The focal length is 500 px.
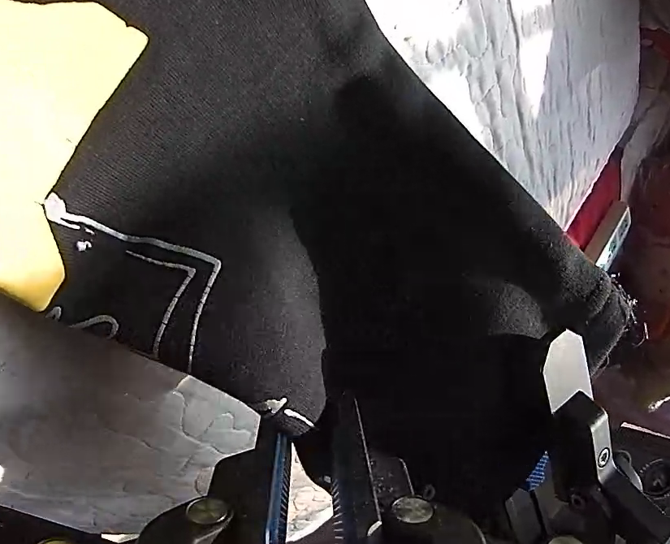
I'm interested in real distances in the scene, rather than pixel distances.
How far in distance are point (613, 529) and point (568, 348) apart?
6.6 cm

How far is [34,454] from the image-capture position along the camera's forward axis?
0.135 m

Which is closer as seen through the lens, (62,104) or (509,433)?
(62,104)

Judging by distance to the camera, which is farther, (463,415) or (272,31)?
(463,415)

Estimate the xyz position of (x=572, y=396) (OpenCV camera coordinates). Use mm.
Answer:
(76, 39, 142)

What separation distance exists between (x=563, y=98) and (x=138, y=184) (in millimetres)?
289

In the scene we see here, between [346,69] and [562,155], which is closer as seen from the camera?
[346,69]

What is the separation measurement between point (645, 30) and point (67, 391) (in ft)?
2.180

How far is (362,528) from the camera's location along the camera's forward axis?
77 millimetres

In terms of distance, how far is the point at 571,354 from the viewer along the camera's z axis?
14.0cm

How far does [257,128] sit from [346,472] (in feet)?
0.292

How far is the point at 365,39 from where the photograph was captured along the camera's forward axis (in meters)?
0.141

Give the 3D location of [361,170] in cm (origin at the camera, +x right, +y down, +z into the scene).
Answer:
(0.9, -3.2, 15.6)

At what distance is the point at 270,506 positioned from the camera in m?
0.083

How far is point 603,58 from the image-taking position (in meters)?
0.328

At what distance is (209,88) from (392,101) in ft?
0.215

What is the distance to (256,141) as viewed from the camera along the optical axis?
13.1 centimetres

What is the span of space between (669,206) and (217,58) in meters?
0.884

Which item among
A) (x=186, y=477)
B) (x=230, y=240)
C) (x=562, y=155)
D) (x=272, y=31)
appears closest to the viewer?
(x=272, y=31)

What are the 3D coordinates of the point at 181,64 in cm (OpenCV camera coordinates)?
(-3.4, -4.7, 10.2)

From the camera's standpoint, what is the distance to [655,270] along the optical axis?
78.2 centimetres

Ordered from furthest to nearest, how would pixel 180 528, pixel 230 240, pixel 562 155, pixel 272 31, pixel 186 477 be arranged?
1. pixel 562 155
2. pixel 186 477
3. pixel 230 240
4. pixel 272 31
5. pixel 180 528

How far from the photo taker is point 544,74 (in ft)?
0.849
